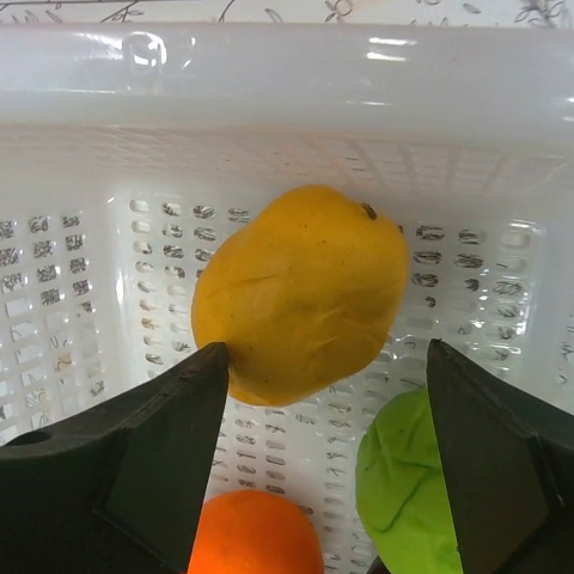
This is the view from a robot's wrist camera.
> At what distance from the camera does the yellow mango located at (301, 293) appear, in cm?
About 13.5 cm.
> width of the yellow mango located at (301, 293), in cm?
About 6.5 cm.
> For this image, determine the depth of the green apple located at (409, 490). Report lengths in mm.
About 151 mm.
